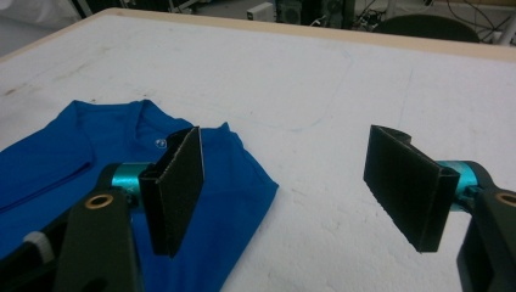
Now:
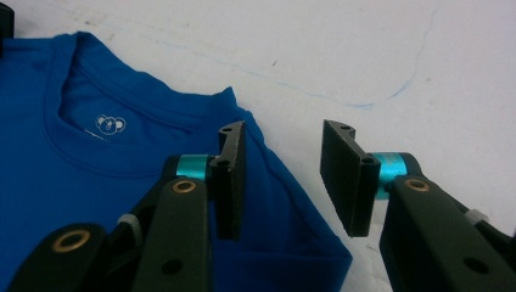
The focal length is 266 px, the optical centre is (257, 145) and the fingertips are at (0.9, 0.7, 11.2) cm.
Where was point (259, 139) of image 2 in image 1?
[240, 145]
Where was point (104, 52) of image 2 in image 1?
[156, 110]
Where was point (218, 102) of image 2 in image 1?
[220, 130]
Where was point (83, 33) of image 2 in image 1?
[146, 100]
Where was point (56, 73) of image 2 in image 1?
[131, 121]
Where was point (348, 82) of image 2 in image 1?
[290, 119]
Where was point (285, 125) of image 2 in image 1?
[255, 141]
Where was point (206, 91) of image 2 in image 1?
[214, 126]
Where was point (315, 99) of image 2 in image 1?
[272, 128]
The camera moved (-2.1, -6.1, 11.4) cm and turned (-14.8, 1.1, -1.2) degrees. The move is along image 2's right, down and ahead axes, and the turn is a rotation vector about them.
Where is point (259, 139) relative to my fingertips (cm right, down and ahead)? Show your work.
Same point in image 1: (240, 145)
Lens distortion: small
With the camera's turn undone = (240, 145) rotated by (14.8, -1.1, 1.2) degrees = (235, 74)
Disparity in y = 74 - 139 = -65 px
Pixels from centre = 74 - 145 = -71 px
Depth = (focal length × move down - pixels from centre × move ahead) / disparity = (266 × (-6.1) - (-71) × 11.4) / (-65) = (-1622.6 - (-809.4)) / (-65) = -813.2 / (-65) = 12.5 cm
Right of the camera = (x - centre x) × depth / focal length = (259 - 257) × 12.5 / 266 = 0.1 cm
Down from the camera = (y - centre y) × depth / focal length = (139 - 145) × 12.5 / 266 = -0.3 cm
Offset = (right, down, depth) - fingertips = (0.1, -0.3, 12.5) - (0.9, 0.7, 11.2) = (-0.8, -1.0, 1.3) cm
Would the fingertips close on that exact spot? maybe
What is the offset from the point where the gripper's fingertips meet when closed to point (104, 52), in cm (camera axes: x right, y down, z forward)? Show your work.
Same point in image 1: (156, 110)
Lens distortion: small
With the camera's turn undone = (156, 110) rotated by (14.8, -1.1, 1.2) degrees = (144, 33)
Disparity in x = 144 - 104 = 40 px
Pixels from centre = 144 - 257 = -113 px
Depth = (focal length × move right - pixels from centre × move ahead) / disparity = (266 × (-2.1) - (-113) × 11.4) / 40 = (-558.6 - (-1288.2)) / 40 = 729.6 / 40 = 18.2 cm
Right of the camera ≈ -10.6 cm
Down from the camera ≈ -6.5 cm
Offset = (right, down, depth) - fingertips = (-10.6, -6.5, 18.2) - (0.9, 0.7, 11.2) = (-11.5, -7.2, 7.0) cm
Would the fingertips close on that exact spot? no
